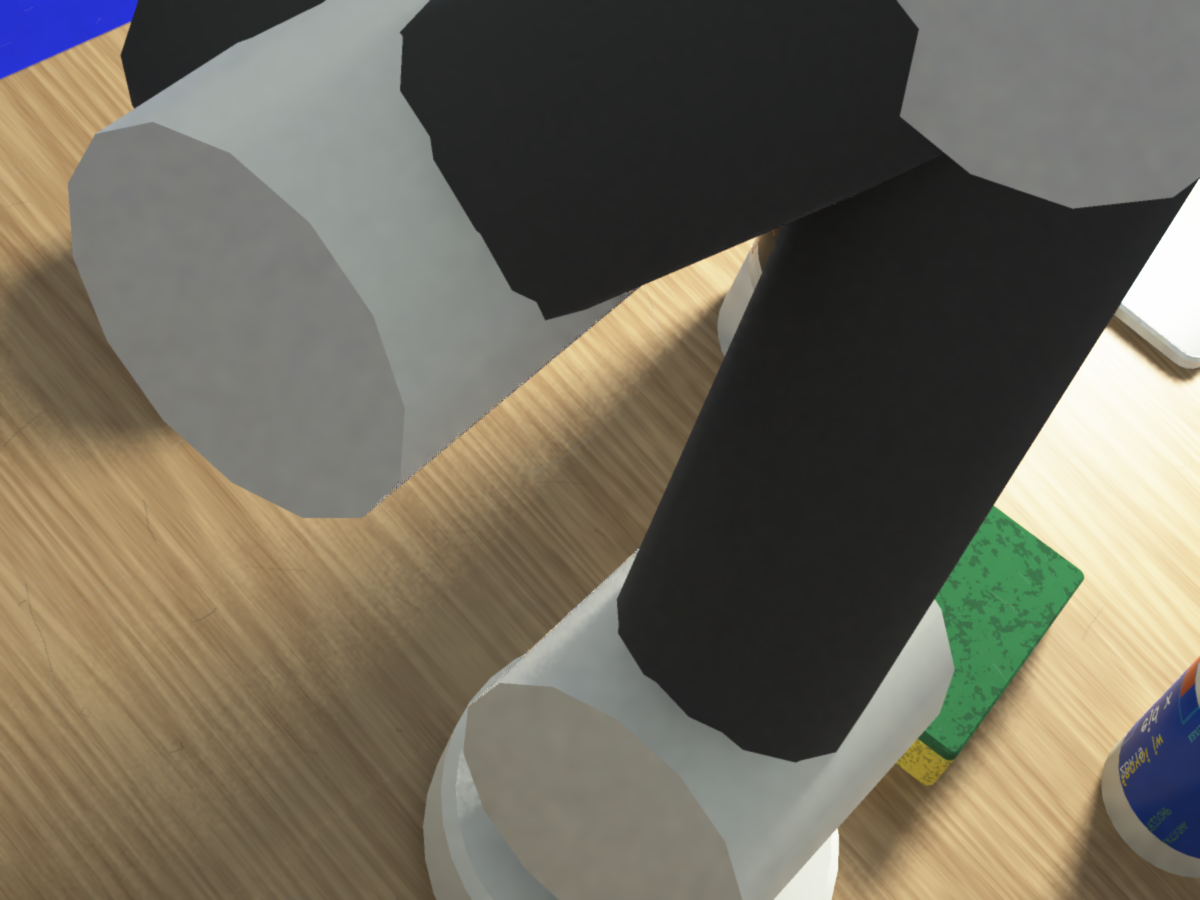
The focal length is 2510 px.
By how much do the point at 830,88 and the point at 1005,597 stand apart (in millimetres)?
451

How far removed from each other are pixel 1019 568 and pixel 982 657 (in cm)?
4.5

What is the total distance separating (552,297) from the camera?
56.5 centimetres

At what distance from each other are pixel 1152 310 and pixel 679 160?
57.3 centimetres

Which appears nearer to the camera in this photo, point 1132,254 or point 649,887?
point 1132,254

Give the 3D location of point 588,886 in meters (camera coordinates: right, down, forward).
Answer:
(-0.003, 0.133, 0.764)

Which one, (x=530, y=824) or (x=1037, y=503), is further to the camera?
(x=1037, y=503)

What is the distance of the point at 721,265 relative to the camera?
1.016 meters

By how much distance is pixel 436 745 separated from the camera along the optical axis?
860 millimetres

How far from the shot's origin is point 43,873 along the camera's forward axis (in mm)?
796

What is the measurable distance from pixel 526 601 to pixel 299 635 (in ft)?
0.278

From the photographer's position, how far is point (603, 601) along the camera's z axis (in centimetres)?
74.9

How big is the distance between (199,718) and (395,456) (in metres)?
0.314

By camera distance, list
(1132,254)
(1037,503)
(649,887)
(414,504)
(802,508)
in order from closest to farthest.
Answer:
(1132,254), (802,508), (649,887), (414,504), (1037,503)

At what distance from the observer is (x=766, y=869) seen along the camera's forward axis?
0.719 meters

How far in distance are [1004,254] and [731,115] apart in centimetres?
7.1

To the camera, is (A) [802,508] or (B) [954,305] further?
(A) [802,508]

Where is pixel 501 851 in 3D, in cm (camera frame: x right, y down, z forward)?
(-3.2, 12.8, 80.5)

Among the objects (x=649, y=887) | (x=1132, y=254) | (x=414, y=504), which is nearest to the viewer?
(x=1132, y=254)

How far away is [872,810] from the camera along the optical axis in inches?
35.14

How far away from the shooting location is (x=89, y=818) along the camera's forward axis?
0.811 metres

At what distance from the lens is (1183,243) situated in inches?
42.68

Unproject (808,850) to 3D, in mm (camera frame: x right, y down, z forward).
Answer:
(62, 119, 746)
